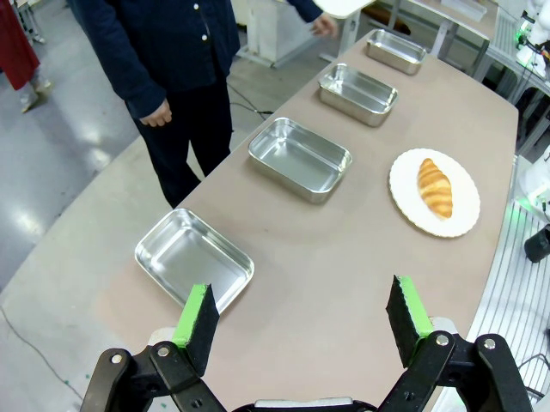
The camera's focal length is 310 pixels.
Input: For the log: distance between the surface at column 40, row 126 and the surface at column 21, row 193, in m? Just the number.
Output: 0.657
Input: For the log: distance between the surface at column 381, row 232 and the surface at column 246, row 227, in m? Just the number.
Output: 0.258
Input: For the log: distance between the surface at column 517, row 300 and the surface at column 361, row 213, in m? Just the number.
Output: 0.548
